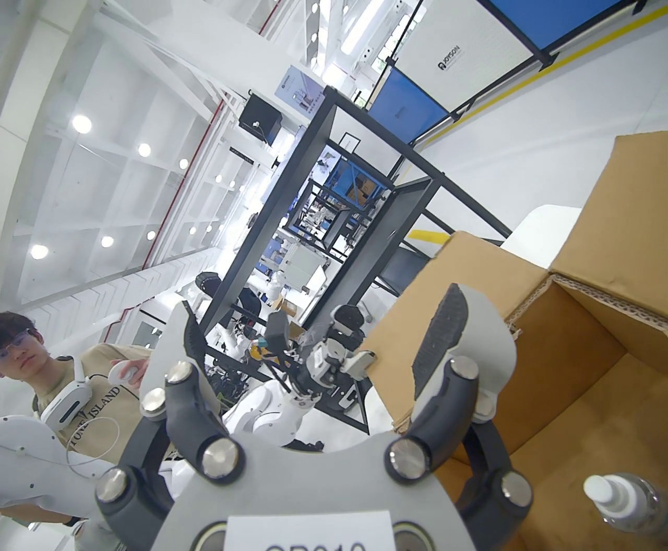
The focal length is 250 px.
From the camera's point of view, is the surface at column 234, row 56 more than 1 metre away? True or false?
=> true
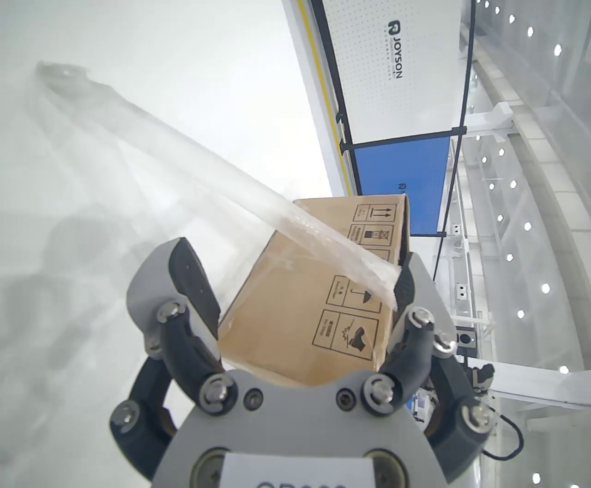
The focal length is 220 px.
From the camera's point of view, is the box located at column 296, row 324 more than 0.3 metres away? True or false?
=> false
